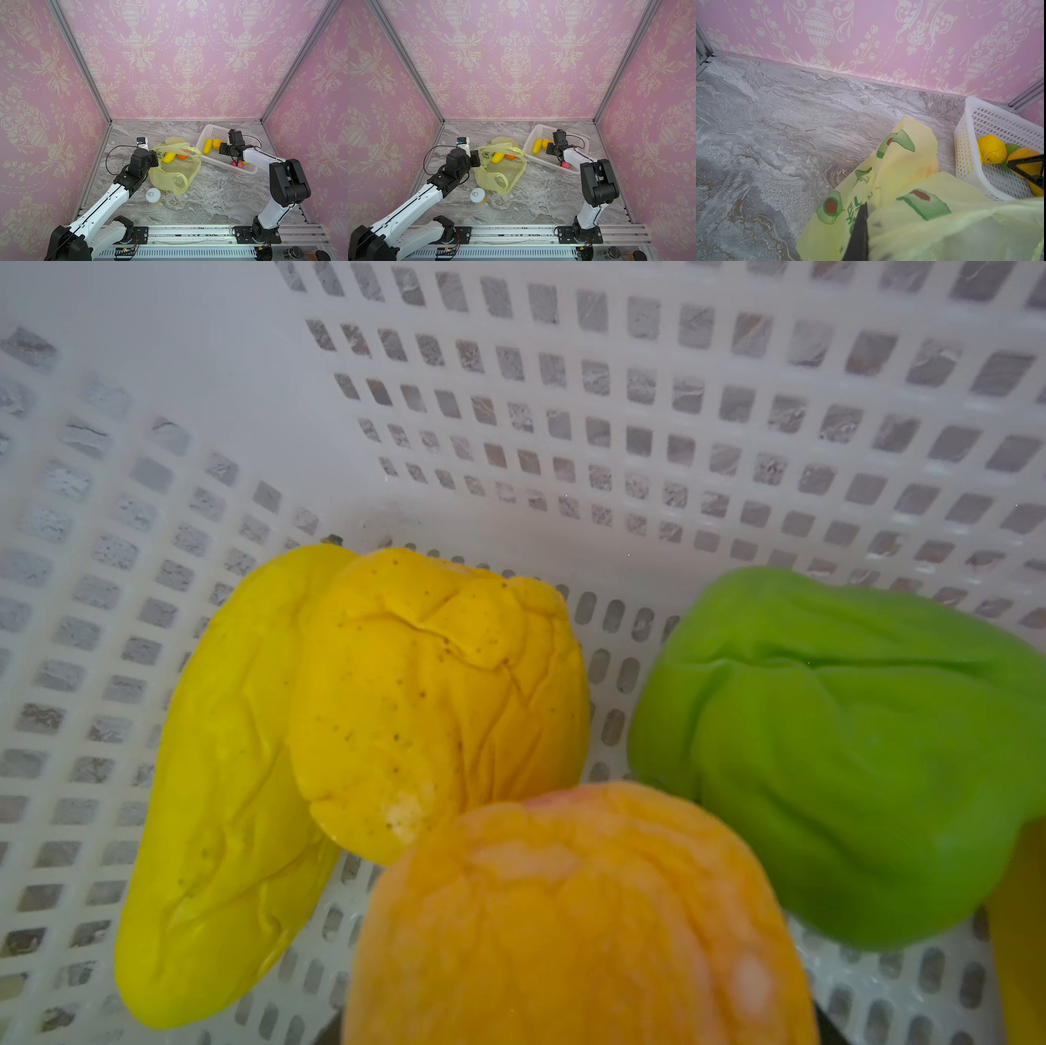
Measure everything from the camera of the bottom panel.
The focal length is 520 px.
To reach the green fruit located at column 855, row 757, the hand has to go right.
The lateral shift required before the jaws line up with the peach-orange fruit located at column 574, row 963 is 0.1 centimeters right.
